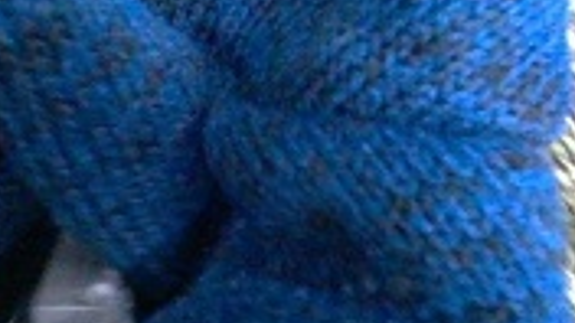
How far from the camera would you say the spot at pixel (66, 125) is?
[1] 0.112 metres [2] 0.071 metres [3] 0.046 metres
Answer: 2
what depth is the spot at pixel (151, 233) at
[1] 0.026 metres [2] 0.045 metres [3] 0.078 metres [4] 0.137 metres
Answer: 3
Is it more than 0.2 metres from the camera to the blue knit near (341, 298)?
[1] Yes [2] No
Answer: 2
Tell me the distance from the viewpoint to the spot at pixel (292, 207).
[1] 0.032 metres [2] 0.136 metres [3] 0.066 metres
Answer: 3
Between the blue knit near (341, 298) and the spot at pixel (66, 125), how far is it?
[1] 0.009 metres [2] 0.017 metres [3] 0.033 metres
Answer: 3
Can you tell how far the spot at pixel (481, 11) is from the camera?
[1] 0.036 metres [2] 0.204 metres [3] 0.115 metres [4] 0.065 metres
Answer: 4
